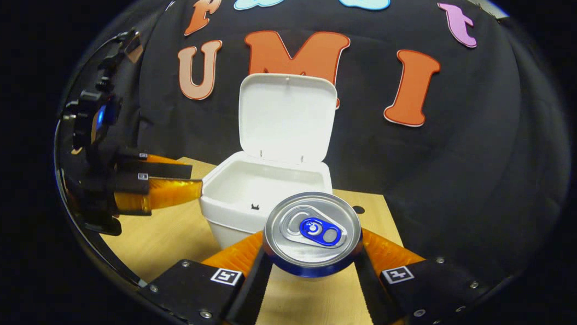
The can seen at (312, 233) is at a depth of 0.106m.
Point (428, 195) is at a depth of 0.568m.
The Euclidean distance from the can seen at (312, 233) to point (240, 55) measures 0.662m.
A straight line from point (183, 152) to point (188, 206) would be 0.486m long.
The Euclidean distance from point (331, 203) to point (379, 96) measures 0.520m.
